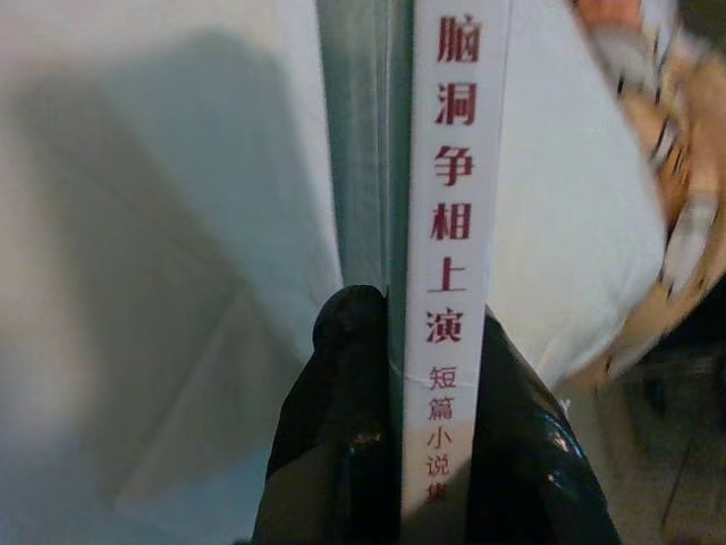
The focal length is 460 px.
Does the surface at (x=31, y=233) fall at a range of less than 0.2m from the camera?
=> Yes
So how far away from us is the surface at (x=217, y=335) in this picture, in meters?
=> 0.176m
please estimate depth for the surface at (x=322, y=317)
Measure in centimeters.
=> 8.3cm
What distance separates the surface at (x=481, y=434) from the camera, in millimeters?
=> 61mm
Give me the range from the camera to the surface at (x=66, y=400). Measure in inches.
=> 5.5in
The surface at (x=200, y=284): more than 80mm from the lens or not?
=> Yes
